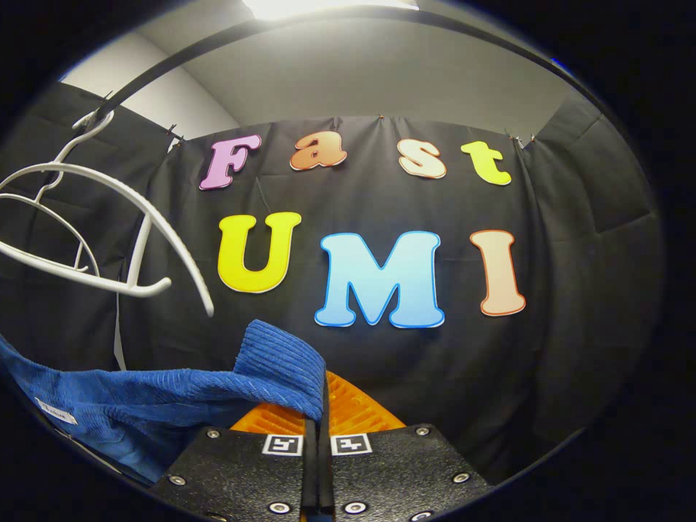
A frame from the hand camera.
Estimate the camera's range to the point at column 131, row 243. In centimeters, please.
66.0 centimeters
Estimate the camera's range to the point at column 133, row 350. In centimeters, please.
51.7 centimeters
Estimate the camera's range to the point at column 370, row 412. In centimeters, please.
8.4 centimeters
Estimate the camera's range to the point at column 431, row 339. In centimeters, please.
52.2 centimeters
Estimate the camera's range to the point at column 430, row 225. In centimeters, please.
63.6 centimeters
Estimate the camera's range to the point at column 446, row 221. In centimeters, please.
63.8 centimeters
